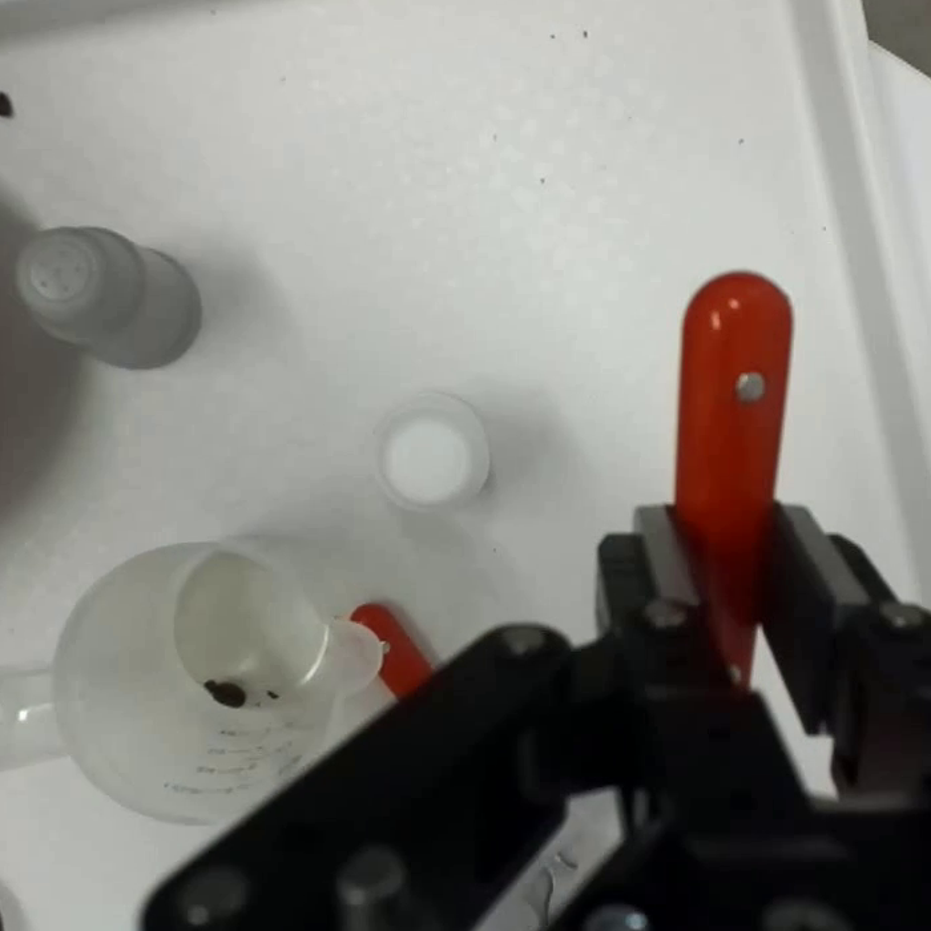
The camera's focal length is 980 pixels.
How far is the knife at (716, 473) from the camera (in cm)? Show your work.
True span ≈ 1.7 cm
Edges: (676, 470), (775, 478)
Span in the image = √((775 - 676)² + (478 - 470)²) = 99 px
Depth = focal length × true span / span in the image = 980 × 1.7 / 99 = 16.8 cm
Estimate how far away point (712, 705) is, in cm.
10.3
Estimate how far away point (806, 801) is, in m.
0.089
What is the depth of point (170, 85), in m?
0.360
